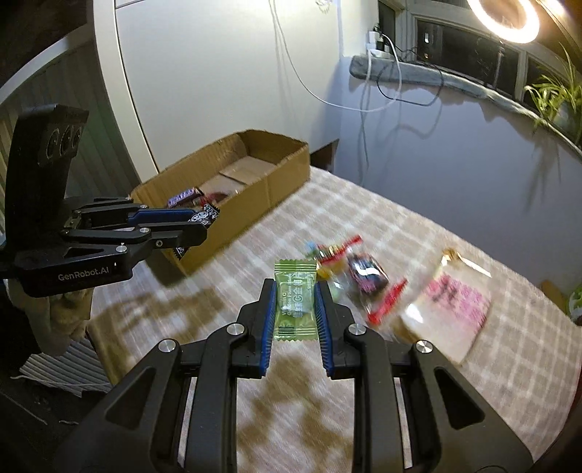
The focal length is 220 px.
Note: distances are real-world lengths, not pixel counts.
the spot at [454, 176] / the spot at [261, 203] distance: 60 centimeters
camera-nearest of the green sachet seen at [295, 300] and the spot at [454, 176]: the green sachet seen at [295, 300]
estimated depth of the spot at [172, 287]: 23 centimeters
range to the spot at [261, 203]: 29 centimeters
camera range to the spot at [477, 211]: 53 centimeters
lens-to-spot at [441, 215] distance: 64 centimeters
